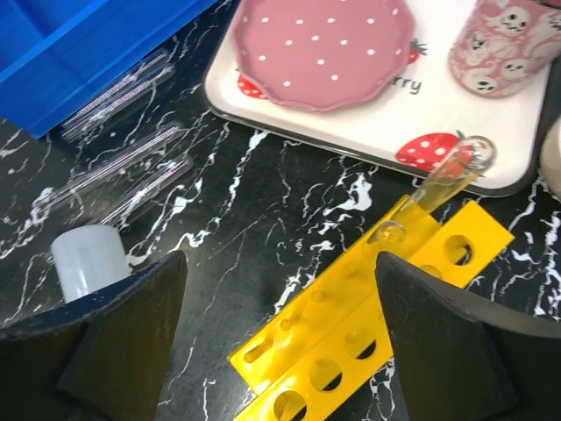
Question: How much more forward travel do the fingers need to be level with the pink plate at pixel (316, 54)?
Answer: 29.7 centimetres

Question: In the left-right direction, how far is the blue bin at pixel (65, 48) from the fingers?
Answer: 21.5 centimetres left

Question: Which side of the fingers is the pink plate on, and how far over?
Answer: 3.9 centimetres right

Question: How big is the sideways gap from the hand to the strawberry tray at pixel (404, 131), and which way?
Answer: 12.9 centimetres right

